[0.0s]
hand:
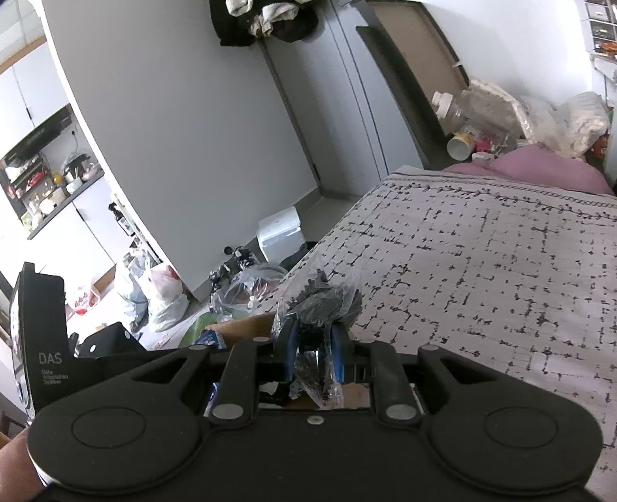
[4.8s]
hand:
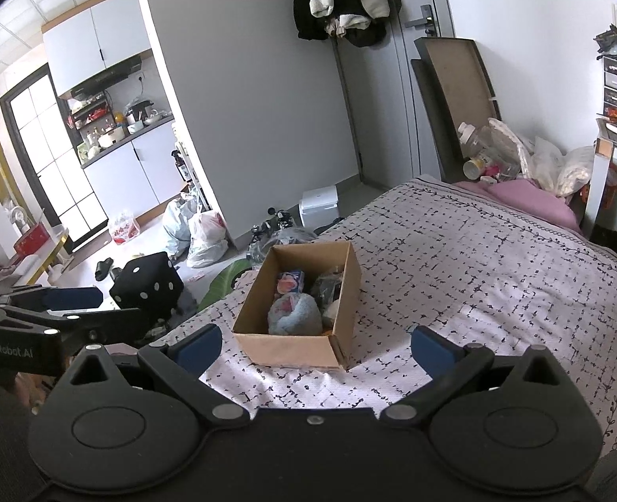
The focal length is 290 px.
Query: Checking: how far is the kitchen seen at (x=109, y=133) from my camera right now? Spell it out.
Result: One thousand nine hundred forty-two millimetres
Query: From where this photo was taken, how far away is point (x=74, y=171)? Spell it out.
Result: Two thousand one hundred seventy-one millimetres
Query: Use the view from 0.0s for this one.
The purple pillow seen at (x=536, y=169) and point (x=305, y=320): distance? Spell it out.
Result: Five hundred sixty-seven millimetres
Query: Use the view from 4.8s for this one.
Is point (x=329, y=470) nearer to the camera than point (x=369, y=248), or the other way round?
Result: Point (x=329, y=470)
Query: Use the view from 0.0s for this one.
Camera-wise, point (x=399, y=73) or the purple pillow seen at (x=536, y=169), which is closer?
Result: The purple pillow seen at (x=536, y=169)
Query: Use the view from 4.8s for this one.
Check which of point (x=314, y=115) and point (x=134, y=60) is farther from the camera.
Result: Point (x=134, y=60)
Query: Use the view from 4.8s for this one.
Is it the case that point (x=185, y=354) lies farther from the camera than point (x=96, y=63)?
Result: No
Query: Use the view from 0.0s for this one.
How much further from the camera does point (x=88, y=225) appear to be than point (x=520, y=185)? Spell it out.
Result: One thousand four hundred thirty-eight millimetres
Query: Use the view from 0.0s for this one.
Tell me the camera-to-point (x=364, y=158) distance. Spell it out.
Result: One thousand three hundred forty millimetres
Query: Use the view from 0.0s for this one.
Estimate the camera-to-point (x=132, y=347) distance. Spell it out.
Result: One thousand fifty-three millimetres
